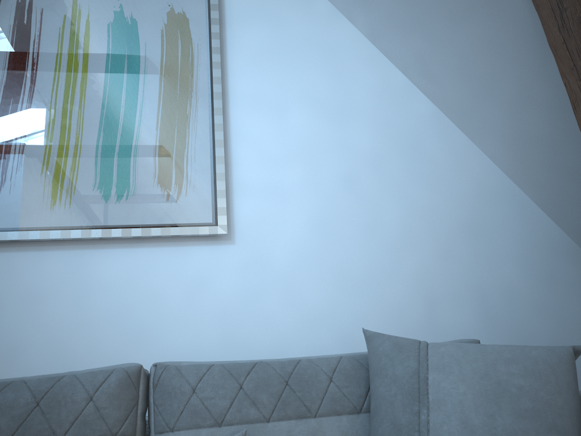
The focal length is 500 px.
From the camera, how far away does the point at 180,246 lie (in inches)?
77.4

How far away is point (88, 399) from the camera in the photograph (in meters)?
1.20

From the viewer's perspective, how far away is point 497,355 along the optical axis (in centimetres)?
115

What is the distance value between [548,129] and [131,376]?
1.73 metres

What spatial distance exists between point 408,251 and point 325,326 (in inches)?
19.1

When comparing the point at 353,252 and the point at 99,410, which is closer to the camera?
the point at 99,410

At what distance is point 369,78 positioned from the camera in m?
2.32

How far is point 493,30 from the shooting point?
1838mm

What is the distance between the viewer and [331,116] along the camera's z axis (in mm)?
2231

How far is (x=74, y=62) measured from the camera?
2055mm

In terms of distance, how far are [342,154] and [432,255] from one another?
22.8 inches

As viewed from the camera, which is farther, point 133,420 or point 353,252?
point 353,252

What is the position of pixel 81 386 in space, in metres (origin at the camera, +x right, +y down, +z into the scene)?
(-0.50, 0.41, 1.21)

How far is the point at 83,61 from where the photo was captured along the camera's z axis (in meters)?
2.06

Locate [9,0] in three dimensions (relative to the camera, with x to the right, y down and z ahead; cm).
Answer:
(-116, -90, 208)

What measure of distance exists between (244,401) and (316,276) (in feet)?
2.75

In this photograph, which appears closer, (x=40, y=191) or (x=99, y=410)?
(x=99, y=410)

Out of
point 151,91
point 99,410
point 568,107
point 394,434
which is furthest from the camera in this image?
point 151,91

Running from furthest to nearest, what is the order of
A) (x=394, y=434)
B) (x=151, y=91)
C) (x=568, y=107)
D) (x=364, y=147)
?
(x=364, y=147) → (x=151, y=91) → (x=568, y=107) → (x=394, y=434)

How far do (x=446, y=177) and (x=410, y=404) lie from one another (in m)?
1.35

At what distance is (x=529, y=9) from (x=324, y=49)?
2.97ft

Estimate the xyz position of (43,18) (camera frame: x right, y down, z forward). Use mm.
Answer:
(-1020, -825, 2082)

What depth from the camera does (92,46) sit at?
6.85 ft
